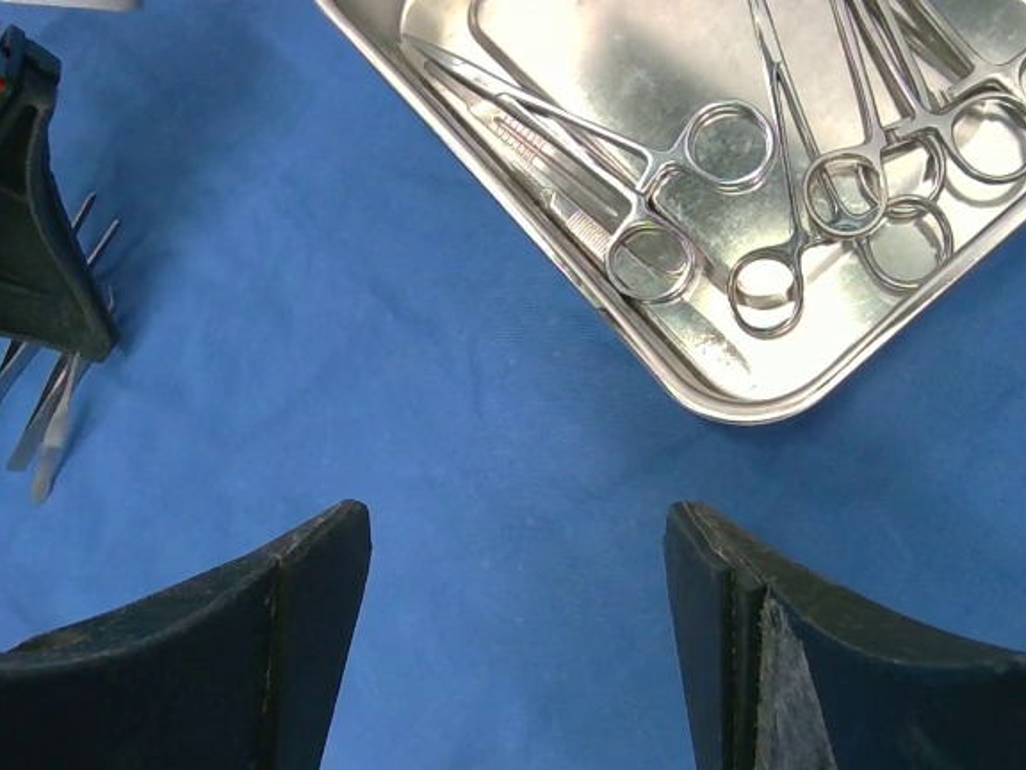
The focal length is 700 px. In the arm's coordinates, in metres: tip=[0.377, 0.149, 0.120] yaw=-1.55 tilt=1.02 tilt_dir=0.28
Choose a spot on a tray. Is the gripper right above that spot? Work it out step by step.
Tray: pixel (633, 66)
Spot straight below the gripper: (630, 507)
Error right in the picture ≈ 0.004 m
Error up in the picture ≈ 0.154 m
Picture right, in the arm's axes = (cos(yaw), sin(yaw)) = (cos(-1.55), sin(-1.55)) = (0.021, -1.000)
Picture up, in the arm's axes = (-sin(yaw), cos(yaw)) = (1.000, 0.021)
Move = error right × picture right + error up × picture up = 0.004 × (0.021, -1.000) + 0.154 × (1.000, 0.021) = (0.154, -0.001) m
Target = tip + move = (0.377, 0.149) + (0.154, -0.001) = (0.531, 0.148) m
Distance to move = √(0.154² + (-0.001)²) = 0.154 m
Lined up (within 0.02 m)? 0.154 ≥ 0.02, so no
